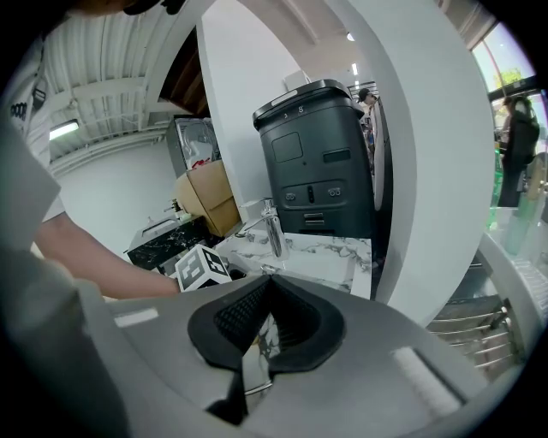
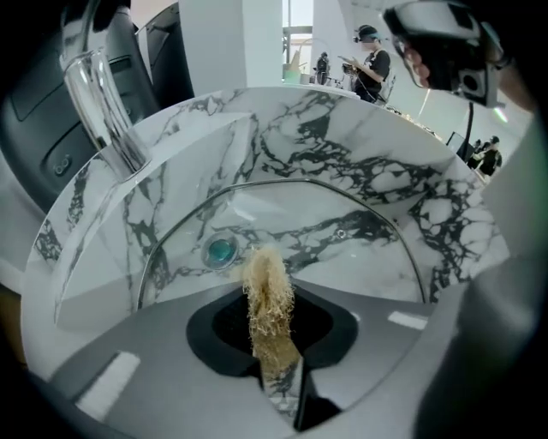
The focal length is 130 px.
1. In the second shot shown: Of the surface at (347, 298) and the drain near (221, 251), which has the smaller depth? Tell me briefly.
Closer: the surface at (347, 298)
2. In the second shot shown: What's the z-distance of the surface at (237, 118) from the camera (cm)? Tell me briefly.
It's roughly 16.0 cm from the lens.
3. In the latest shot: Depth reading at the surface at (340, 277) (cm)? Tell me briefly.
15.2 cm, roughly.
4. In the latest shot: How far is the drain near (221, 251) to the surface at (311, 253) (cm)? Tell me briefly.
That's roughly 13.0 cm.
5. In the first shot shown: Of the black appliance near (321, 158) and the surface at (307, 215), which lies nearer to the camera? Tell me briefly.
The black appliance near (321, 158) sits closer.
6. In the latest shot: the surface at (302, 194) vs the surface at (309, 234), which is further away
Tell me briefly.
Looks like the surface at (302, 194).
